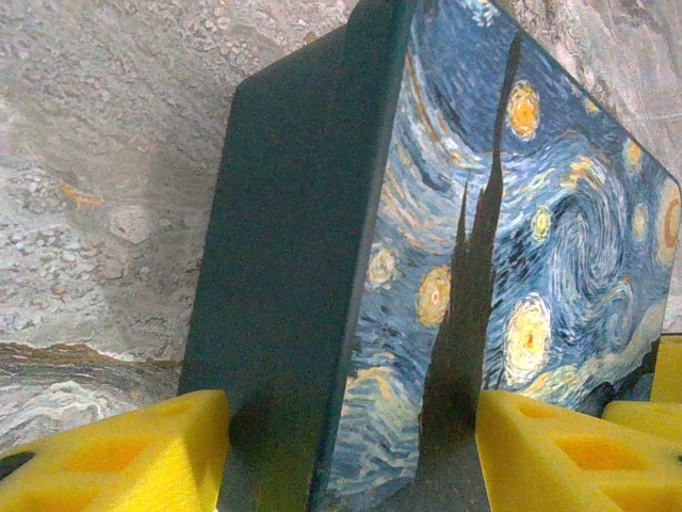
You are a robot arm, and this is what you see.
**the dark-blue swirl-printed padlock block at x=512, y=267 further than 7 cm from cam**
Yes

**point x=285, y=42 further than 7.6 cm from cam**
Yes

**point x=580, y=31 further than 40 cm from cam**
No

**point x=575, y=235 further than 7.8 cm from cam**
Yes

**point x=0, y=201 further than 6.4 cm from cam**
Yes

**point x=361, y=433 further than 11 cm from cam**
No

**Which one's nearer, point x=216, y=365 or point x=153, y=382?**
Point x=216, y=365

